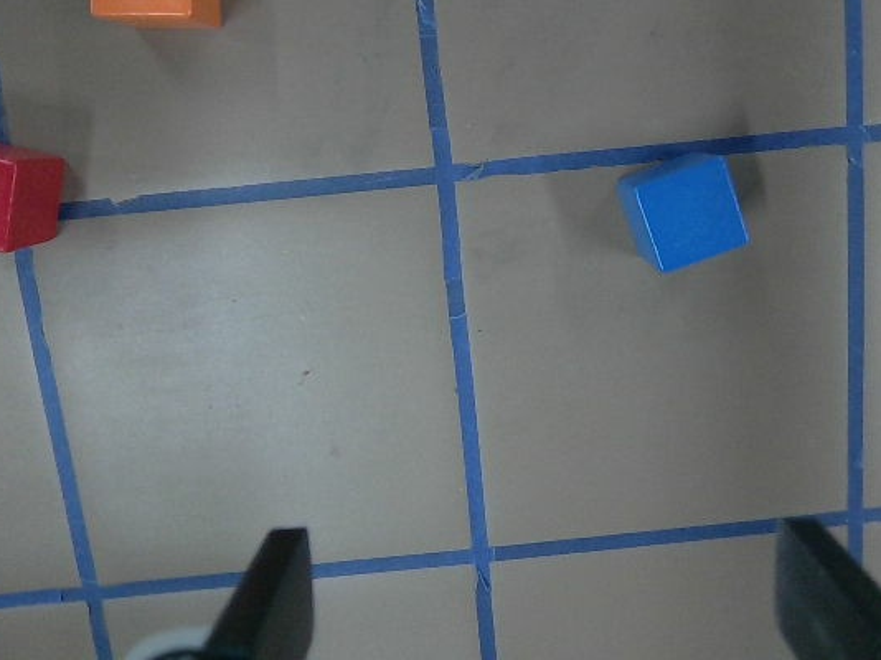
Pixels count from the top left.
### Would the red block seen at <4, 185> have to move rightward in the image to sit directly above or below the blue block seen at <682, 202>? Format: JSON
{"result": "yes"}

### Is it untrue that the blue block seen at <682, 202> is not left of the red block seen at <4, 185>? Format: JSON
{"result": "no"}

